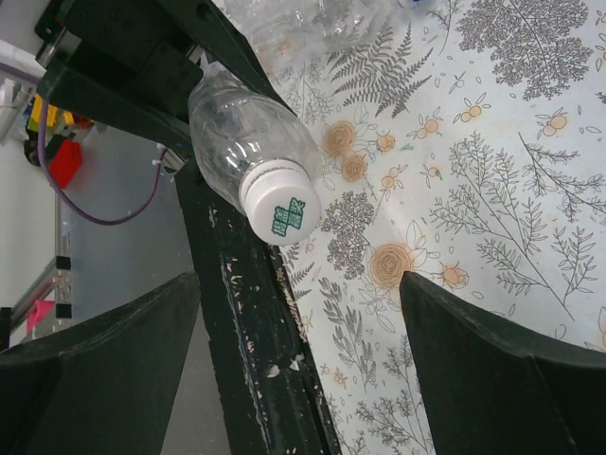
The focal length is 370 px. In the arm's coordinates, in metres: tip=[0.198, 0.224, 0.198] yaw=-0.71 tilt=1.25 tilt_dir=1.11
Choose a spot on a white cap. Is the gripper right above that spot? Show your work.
White cap: pixel (278, 196)
Going straight down, the gripper lands at: (445, 310)
Gap right in the picture ≈ 0.003 m
Gap up in the picture ≈ 0.029 m
Picture right, in the arm's axes = (cos(yaw), sin(yaw)) = (cos(-0.71), sin(-0.71)) = (0.758, -0.652)
Picture up, in the arm's axes = (-sin(yaw), cos(yaw)) = (0.652, 0.758)
Move = gap right · picture right + gap up · picture up = 0.003 · (0.758, -0.652) + 0.029 · (0.652, 0.758) = (0.021, 0.020) m
New position = tip + move = (0.198, 0.224) + (0.021, 0.020) = (0.219, 0.244) m
Length of the move = √(0.021² + 0.020²) = 0.029 m
Lined up (within 0.02 m)? 0.029 ≥ 0.02, so no
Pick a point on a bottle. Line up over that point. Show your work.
Bottle: pixel (258, 155)
Going straight down, the gripper lands at: (445, 310)
Gap right in the picture ≈ -0.016 m
Gap up in the picture ≈ 0.055 m
Picture right, in the arm's axes = (cos(yaw), sin(yaw)) = (cos(-0.71), sin(-0.71)) = (0.758, -0.652)
Picture up, in the arm's axes = (-sin(yaw), cos(yaw)) = (0.652, 0.758)
Move = gap right · picture right + gap up · picture up = -0.016 · (0.758, -0.652) + 0.055 · (0.652, 0.758) = (0.024, 0.052) m
New position = tip + move = (0.198, 0.224) + (0.024, 0.052) = (0.222, 0.276) m
Length of the move = √(0.024² + 0.052²) = 0.057 m
Lined up already (within 0.02 m)? 0.057 ≥ 0.02, so no
